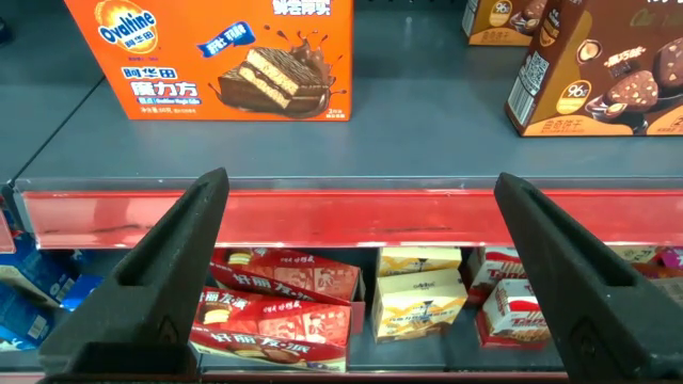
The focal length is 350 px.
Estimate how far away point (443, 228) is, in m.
0.241
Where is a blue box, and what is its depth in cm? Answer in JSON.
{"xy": [27, 323], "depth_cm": 55.0}
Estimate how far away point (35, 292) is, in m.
0.566
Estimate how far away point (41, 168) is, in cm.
25.9
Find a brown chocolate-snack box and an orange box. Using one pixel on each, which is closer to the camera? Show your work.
Brown chocolate-snack box: pixel (599, 86), depth ≈ 23.4 cm
Orange box: pixel (207, 59), depth ≈ 26.4 cm
Depths: 23.4 < 26.4
Answer: brown chocolate-snack box
